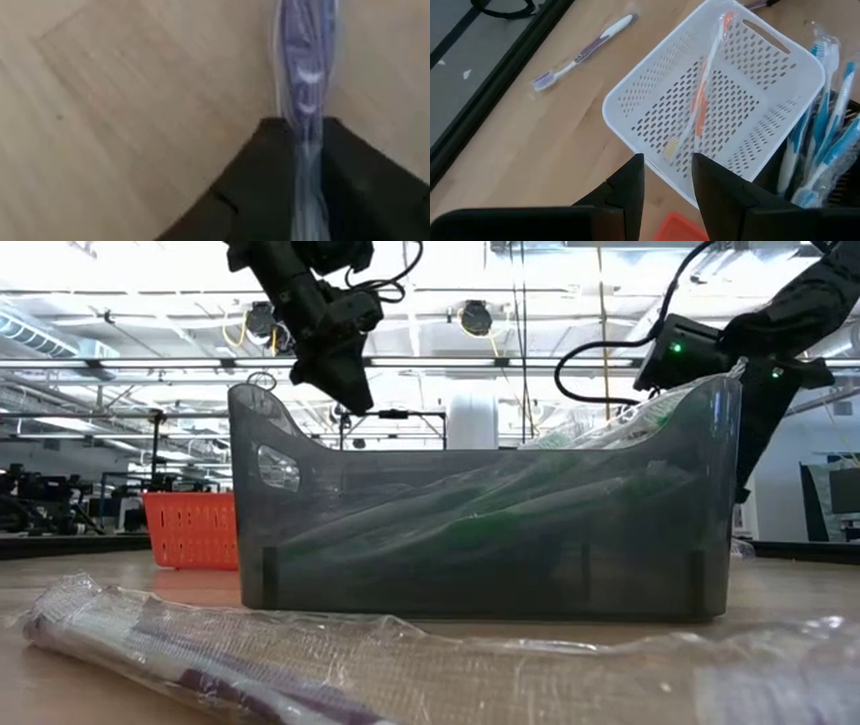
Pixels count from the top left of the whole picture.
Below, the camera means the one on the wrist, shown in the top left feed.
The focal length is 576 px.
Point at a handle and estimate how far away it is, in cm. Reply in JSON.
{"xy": [304, 115], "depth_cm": 10.6}
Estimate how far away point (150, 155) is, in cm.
11.0
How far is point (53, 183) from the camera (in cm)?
10.9
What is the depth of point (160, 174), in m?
0.11
